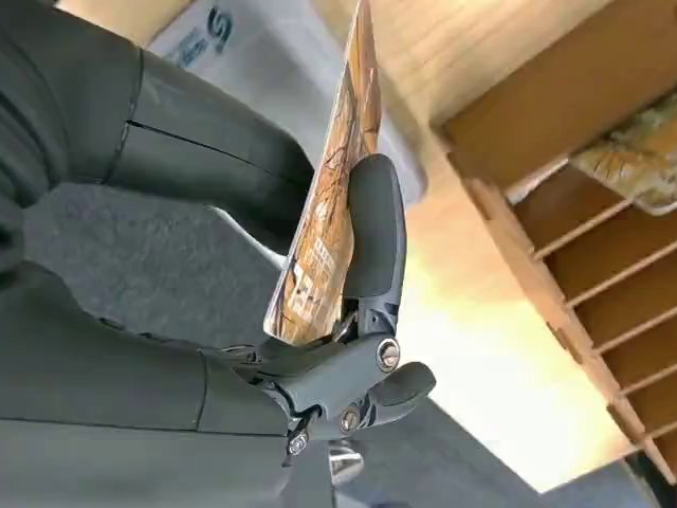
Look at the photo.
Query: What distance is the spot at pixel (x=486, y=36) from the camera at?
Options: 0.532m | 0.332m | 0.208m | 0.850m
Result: 0.208m
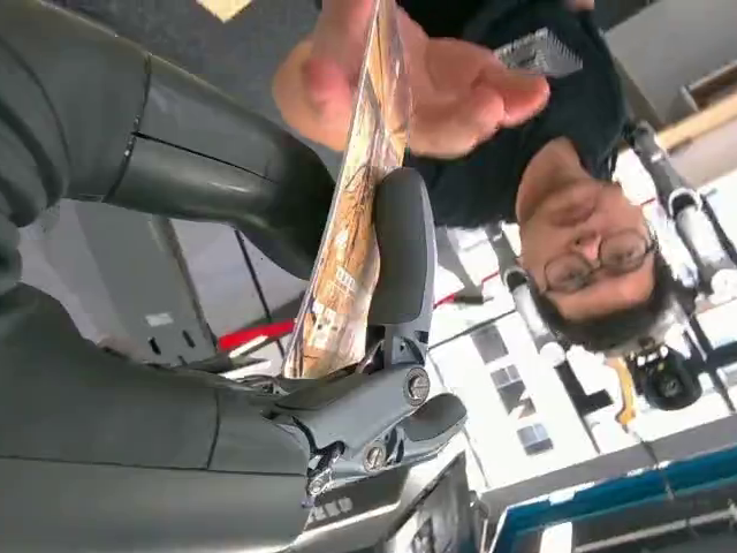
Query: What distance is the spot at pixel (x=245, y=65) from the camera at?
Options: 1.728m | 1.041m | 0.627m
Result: 1.728m
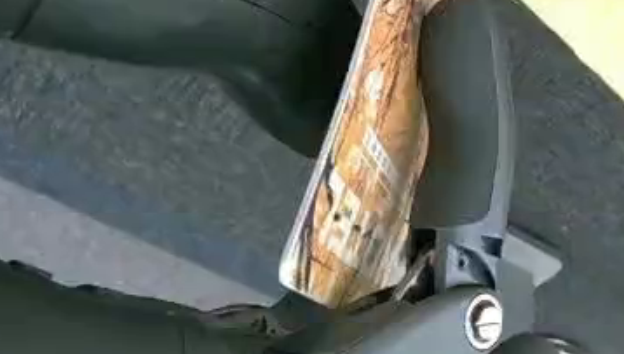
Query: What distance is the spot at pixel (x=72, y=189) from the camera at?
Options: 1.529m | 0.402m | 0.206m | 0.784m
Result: 1.529m
